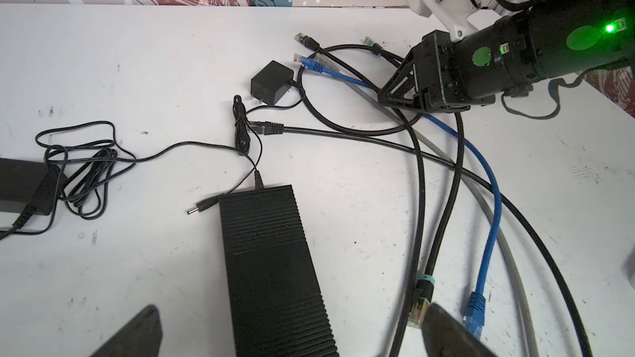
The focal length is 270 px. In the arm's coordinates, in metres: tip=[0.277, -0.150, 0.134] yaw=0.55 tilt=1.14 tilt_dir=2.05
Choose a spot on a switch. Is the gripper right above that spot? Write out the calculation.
Switch: pixel (265, 252)
Spot straight below the gripper: (262, 350)
Error right in the image ≈ -0.002 m
Error up in the image ≈ 0.060 m
Image right, in the arm's axes = (cos(yaw), sin(yaw)) = (cos(0.55), sin(0.55)) = (0.853, 0.523)
Image up, in the arm's axes = (-sin(yaw), cos(yaw)) = (-0.523, 0.853)
Move = error right × image right + error up × image up = -0.002 × (0.853, 0.523) + 0.060 × (-0.523, 0.853) = (-0.033, 0.050) m
New position = tip + move = (0.277, -0.150) + (-0.033, 0.050) = (0.244, -0.100) m
Distance to move = √((-0.033)² + 0.050²) = 0.060 m
Lined up (within 0.02 m)? 0.060 ≥ 0.02, so no
